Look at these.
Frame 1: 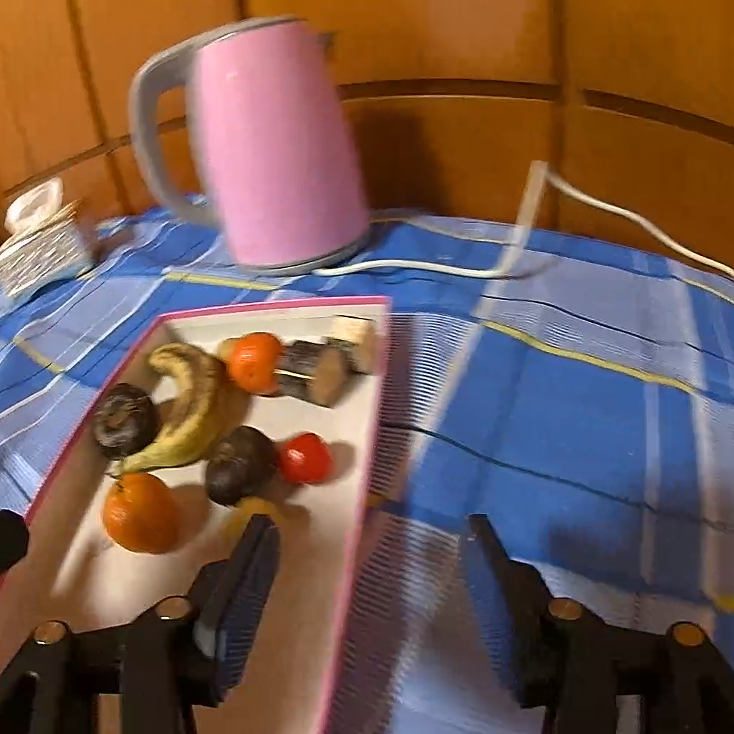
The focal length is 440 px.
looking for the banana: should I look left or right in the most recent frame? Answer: left
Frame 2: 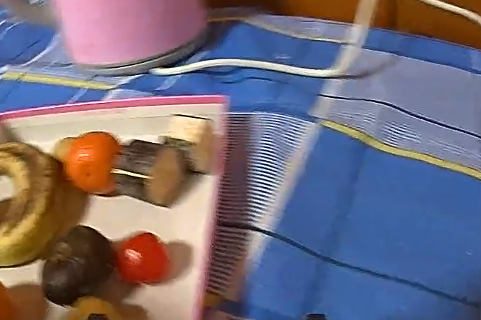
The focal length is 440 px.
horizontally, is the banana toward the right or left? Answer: left
